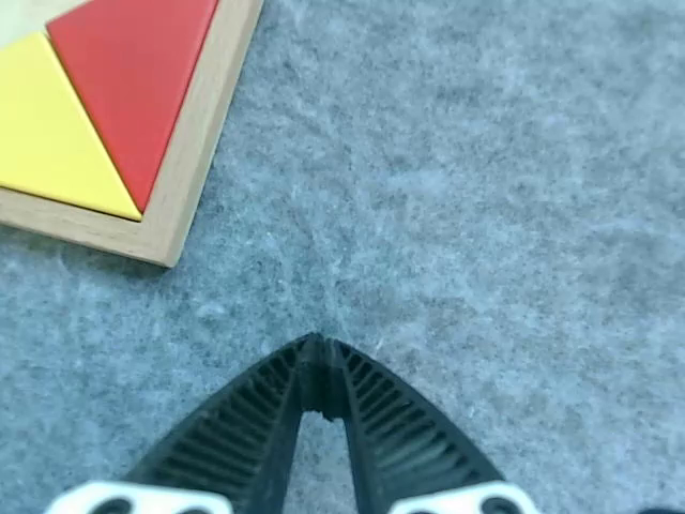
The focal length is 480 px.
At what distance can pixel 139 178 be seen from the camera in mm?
135

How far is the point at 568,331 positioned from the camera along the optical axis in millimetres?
135

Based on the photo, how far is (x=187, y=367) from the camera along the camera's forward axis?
134 mm

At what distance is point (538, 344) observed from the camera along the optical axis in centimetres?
13.5

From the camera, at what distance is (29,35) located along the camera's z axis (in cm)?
14.2

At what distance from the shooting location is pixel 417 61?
0.492 feet

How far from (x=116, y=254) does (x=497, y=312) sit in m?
0.11

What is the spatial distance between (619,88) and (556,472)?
11.3cm

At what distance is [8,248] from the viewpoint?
0.460 ft

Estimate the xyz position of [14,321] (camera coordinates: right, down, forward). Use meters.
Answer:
(-0.096, 0.018, 0.136)

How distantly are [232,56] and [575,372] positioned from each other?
133 millimetres

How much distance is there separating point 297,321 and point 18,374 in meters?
0.08

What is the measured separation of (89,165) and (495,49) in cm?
12.5

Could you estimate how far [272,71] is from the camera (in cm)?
15.0

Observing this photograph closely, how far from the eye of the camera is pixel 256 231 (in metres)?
0.14

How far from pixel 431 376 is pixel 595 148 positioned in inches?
3.25

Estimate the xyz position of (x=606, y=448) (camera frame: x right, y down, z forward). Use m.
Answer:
(0.068, 0.051, 0.130)

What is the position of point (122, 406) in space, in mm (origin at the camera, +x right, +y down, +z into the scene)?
(-63, 41, 132)
